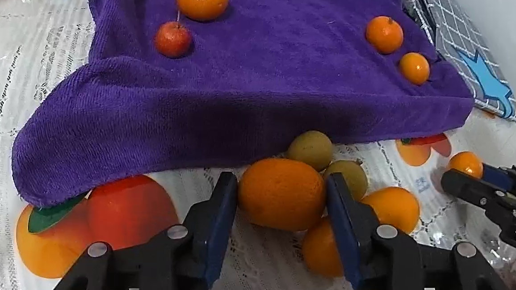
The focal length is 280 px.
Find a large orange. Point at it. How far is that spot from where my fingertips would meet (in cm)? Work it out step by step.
Where the fingertips would meet: at (280, 181), depth ≈ 13.1 cm
Large orange: at (281, 194), depth ≈ 10.6 cm
Forward = object depth - fingertip depth = 10.6 - 13.1 = -2.5 cm
Right of the fingertips ≈ 0.0 cm
Down from the fingertips ≈ -0.1 cm
Straight-line distance = √(forward² + right² + down²) = √((-2.5)² + 0.0² + (-0.1)²) = 2.5 cm
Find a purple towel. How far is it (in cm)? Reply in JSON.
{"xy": [286, 65], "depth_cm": 20.8}
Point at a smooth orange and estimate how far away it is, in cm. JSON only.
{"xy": [383, 32], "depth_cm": 26.8}
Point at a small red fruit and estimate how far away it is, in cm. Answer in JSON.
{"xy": [172, 40], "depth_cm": 15.9}
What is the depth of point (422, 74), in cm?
25.1
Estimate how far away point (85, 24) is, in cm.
16.4
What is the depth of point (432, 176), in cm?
19.5
